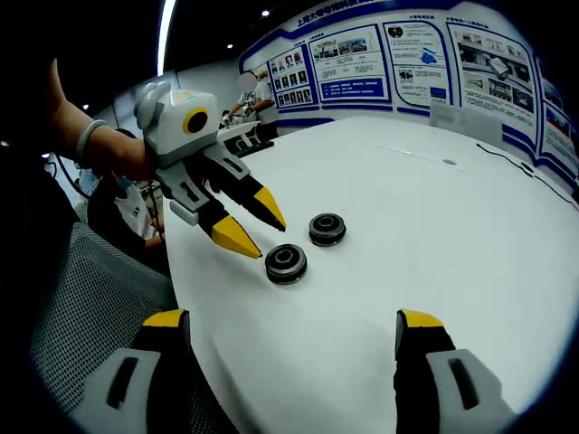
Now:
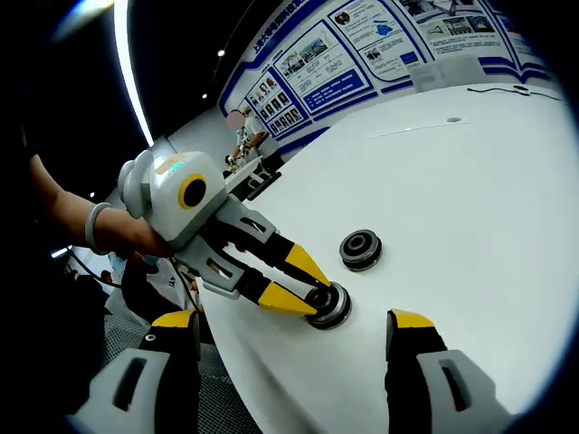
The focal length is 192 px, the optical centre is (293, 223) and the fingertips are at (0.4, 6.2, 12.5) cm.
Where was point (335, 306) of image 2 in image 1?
[292, 265]
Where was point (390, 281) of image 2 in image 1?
[348, 262]
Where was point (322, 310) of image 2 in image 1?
[280, 265]
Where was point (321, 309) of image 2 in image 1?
[280, 264]
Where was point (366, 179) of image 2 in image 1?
[351, 177]
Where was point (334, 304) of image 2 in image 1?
[292, 263]
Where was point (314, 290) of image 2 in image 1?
[279, 247]
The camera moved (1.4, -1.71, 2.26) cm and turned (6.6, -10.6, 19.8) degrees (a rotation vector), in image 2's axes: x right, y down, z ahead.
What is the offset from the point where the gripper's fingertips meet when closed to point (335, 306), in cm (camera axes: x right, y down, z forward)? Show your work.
Same point in image 1: (292, 265)
Lens distortion: too large to triangulate
Depth ≈ 14.4 cm
Right of the camera ≈ 3.4 cm
Down from the camera ≈ 6.8 cm
Offset = (right, down, depth) − fingertips = (3.4, 6.8, 14.4) − (0.4, 6.2, 12.5) = (3.0, 0.6, 1.9) cm
Between the fingers? no
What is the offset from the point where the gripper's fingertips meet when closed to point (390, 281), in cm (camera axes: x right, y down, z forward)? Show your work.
Same point in image 1: (348, 262)
Lens distortion: too large to triangulate
Depth ≈ 14.8 cm
Right of the camera ≈ 8.6 cm
Down from the camera ≈ 5.1 cm
Offset = (right, down, depth) − fingertips = (8.6, 5.1, 14.8) − (0.4, 6.2, 12.5) = (8.2, -1.1, 2.3) cm
Between the fingers? no
